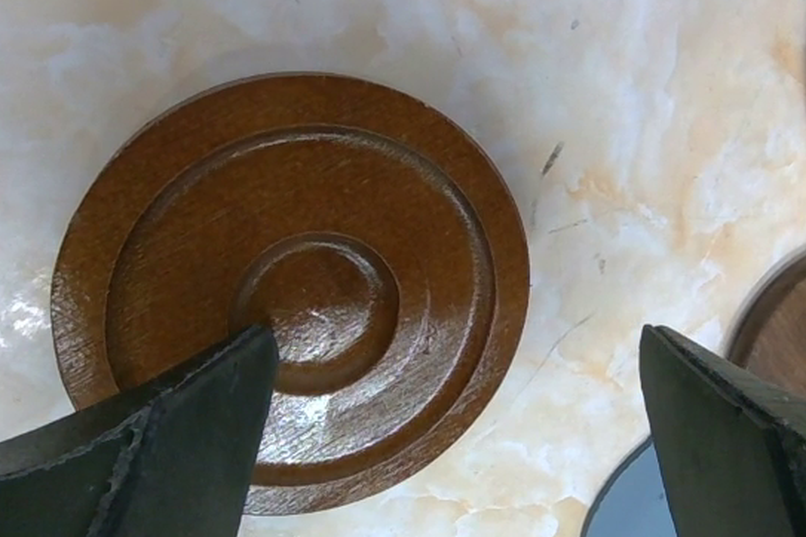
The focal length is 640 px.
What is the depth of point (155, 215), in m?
0.133
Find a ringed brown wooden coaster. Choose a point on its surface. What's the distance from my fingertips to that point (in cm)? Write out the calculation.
Where the fingertips would meet: at (454, 343), depth ≈ 14.9 cm
Ringed brown wooden coaster: at (302, 211), depth ≈ 14.3 cm
Ahead = object depth − fingertip depth = 14.3 − 14.9 = -0.6 cm
Right of the fingertips ≈ -3.4 cm
Down from the fingertips ≈ -3.0 cm
Total distance = √(ahead² + right² + down²) = √((-0.6)² + (-3.4)² + (-3.0)²) = 4.6 cm
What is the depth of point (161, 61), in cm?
13.1
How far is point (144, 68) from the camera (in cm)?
13.1
